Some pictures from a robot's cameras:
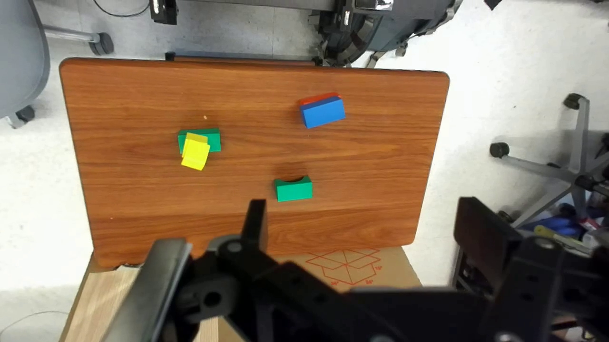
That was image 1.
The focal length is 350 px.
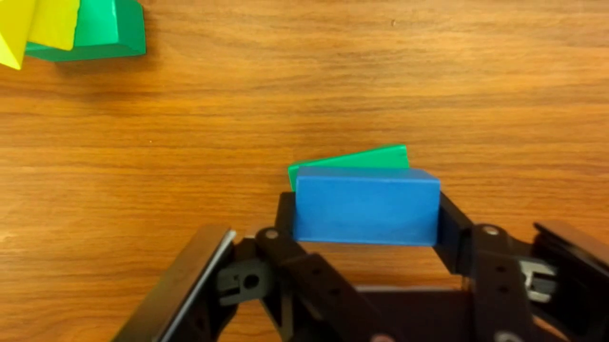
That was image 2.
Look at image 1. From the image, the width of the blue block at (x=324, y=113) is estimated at 37 mm.
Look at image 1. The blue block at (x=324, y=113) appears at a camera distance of 546 mm.
